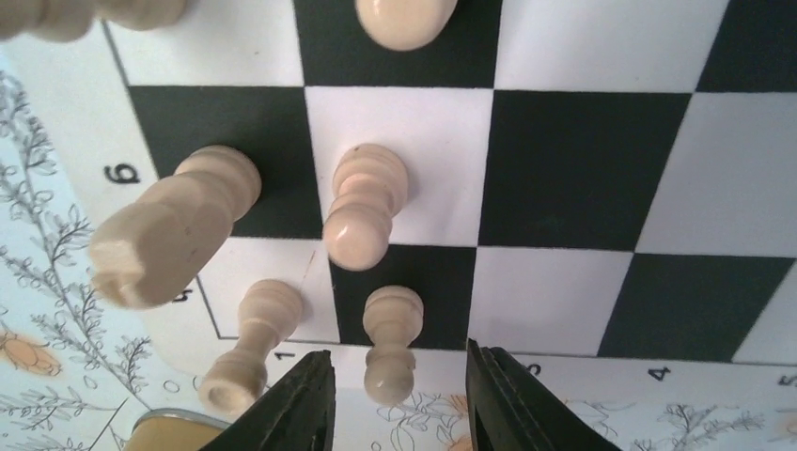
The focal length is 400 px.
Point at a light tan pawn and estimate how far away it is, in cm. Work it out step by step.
Location: (394, 305)
Opposite edges: (392, 286), (392, 405)
Span in pixels = 405 - 286 = 119 px
Actual span ≈ 2.8 cm
Distance = focal length * actual span / span in pixels = 400 * 2.8 / 119 = 9.4 cm
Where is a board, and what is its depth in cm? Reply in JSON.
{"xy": [585, 121], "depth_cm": 7.9}
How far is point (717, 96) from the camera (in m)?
0.074
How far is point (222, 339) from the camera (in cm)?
12.3
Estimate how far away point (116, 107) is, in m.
0.084
